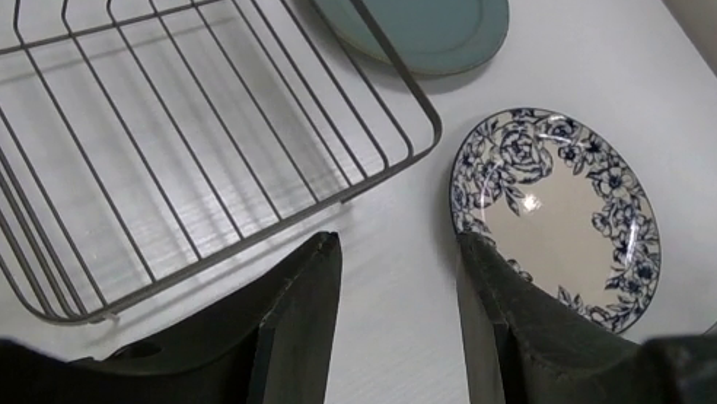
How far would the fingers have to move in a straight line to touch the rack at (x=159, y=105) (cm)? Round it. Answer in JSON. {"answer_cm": 33}
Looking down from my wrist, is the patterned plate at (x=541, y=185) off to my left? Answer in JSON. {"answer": false}
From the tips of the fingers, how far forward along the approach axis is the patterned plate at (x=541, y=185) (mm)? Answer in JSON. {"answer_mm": 239}
